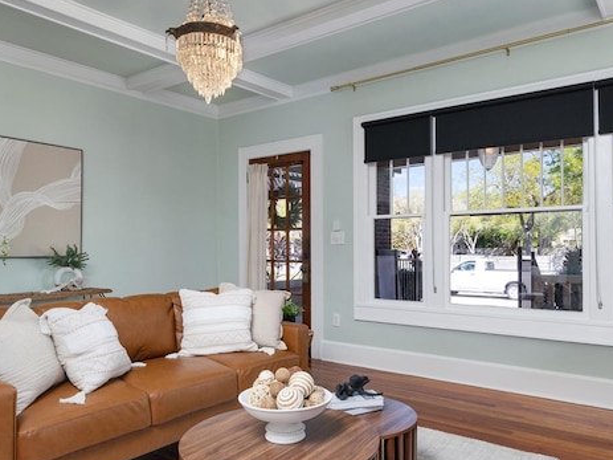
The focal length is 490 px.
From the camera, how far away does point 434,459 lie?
2.57m

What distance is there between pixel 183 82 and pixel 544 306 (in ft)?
13.1

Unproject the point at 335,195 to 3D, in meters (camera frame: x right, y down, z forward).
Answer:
(0.30, -0.35, 5.02)

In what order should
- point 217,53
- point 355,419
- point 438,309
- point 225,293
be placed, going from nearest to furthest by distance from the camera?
1. point 355,419
2. point 217,53
3. point 225,293
4. point 438,309

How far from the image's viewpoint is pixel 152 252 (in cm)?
546

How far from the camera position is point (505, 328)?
12.7 ft

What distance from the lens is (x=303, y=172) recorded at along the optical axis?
536 centimetres

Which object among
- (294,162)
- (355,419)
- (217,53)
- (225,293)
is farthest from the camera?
(294,162)

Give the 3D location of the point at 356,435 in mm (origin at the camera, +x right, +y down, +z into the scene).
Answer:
(197, 800, 1873)

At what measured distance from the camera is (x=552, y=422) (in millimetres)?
3138

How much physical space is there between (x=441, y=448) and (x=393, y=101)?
3.11 metres

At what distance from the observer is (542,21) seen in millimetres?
3727

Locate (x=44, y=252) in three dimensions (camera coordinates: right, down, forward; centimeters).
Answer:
(-235, 21, 452)

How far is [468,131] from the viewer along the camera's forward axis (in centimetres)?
410

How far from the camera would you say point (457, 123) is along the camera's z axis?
4173 mm

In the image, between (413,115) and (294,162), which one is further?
(294,162)

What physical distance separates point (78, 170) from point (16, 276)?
1117 mm

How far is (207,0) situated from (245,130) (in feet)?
9.10

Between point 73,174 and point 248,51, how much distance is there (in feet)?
6.64

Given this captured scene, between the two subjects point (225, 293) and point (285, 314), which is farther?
point (285, 314)

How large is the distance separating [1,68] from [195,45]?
2.62 meters

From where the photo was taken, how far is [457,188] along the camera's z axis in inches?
168

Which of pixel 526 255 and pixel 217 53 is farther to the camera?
pixel 526 255
